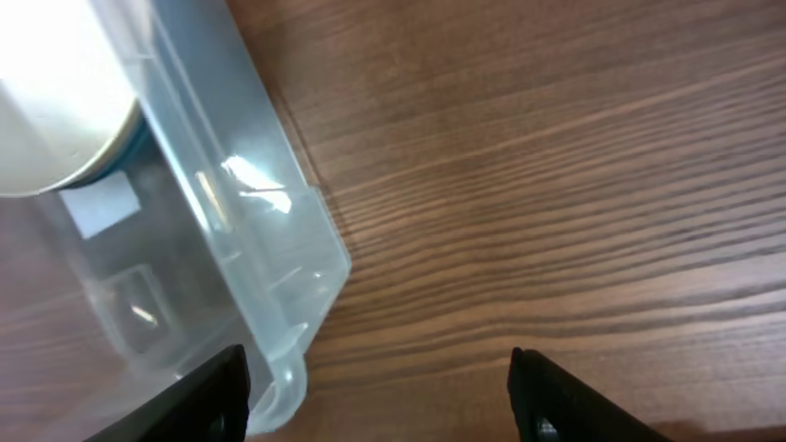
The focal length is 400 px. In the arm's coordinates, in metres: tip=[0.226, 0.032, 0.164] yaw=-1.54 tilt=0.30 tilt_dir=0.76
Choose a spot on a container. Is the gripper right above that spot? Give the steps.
Container: pixel (181, 259)
Where the gripper would land: (445, 219)
Error right in the picture ~ -0.209 m
Error up in the picture ~ -0.043 m
Picture right, in the arm's axes = (cos(yaw), sin(yaw)) = (cos(-1.54), sin(-1.54)) = (0.031, -1.000)
Picture up, in the arm's axes = (-sin(yaw), cos(yaw)) = (1.000, 0.031)
Move = error right * picture right + error up * picture up = -0.209 * (0.031, -1.000) + (-0.043) * (1.000, 0.031) = (-0.049, 0.208) m
Target = tip + move = (0.226, 0.032) + (-0.049, 0.208) = (0.177, 0.240) m
Distance to move = sqrt((-0.049)**2 + 0.208**2) = 0.214 m
Lined up (within 0.02 m)? 0.214 >= 0.02, so no
